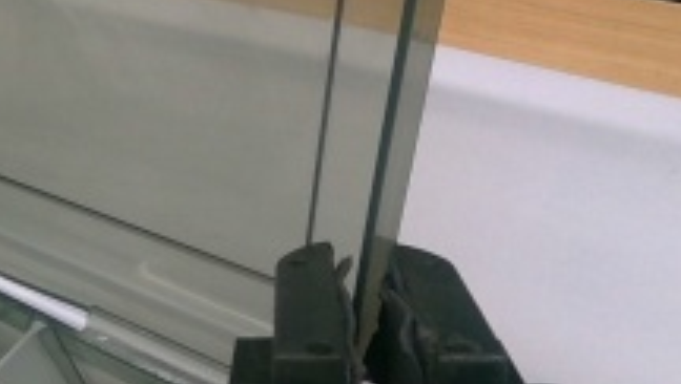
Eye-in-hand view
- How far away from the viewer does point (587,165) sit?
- 197 mm
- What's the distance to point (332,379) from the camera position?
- 74 mm
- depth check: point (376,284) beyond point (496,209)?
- no
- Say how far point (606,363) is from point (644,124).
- 88 mm
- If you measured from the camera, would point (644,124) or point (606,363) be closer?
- point (606,363)
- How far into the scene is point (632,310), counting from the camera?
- 160 mm
